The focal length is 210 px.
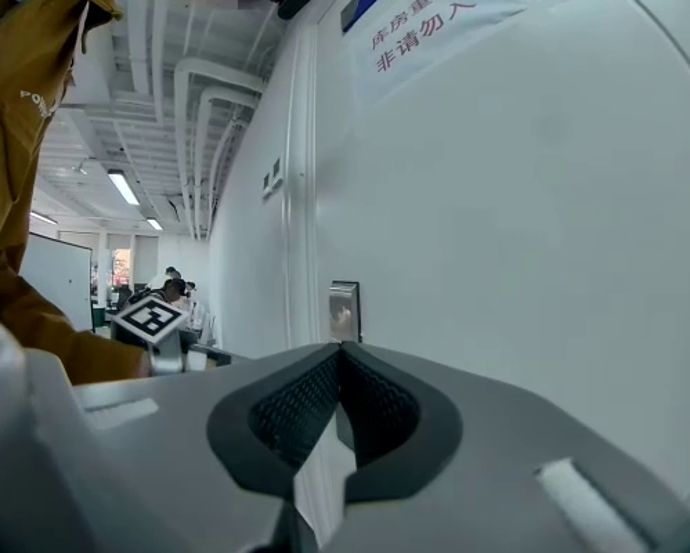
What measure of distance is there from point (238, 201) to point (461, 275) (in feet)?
4.42

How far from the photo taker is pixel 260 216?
75.7 cm

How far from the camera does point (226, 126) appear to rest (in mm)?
1197

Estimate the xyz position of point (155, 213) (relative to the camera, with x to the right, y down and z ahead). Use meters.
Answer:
(-3.619, -1.077, 3.036)

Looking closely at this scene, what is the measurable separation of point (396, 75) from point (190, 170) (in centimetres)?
233.3

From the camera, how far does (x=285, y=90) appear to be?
57.6 centimetres

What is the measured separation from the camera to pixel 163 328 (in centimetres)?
17.9

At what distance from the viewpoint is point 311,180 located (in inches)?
16.66

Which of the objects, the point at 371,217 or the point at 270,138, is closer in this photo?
the point at 371,217

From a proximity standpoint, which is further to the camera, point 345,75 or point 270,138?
point 270,138

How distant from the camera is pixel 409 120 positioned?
0.22 meters

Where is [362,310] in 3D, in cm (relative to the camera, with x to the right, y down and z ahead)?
(2.7, 5.2, 32.0)

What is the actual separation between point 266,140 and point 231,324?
1256 mm

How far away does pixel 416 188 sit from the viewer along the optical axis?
227 mm

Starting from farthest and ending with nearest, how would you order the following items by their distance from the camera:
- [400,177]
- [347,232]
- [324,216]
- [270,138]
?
1. [270,138]
2. [324,216]
3. [347,232]
4. [400,177]

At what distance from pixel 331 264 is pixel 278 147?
0.50 metres

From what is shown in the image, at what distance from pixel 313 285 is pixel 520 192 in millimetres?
376

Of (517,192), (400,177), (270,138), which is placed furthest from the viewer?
(270,138)

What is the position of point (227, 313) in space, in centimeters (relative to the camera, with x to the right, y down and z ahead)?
(-93.7, 31.2, 155.7)

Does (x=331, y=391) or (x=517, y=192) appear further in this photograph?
(x=517, y=192)

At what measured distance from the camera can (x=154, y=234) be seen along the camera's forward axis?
12.263 ft

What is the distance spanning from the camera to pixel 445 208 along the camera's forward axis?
0.20 meters

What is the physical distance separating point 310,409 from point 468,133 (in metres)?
0.26
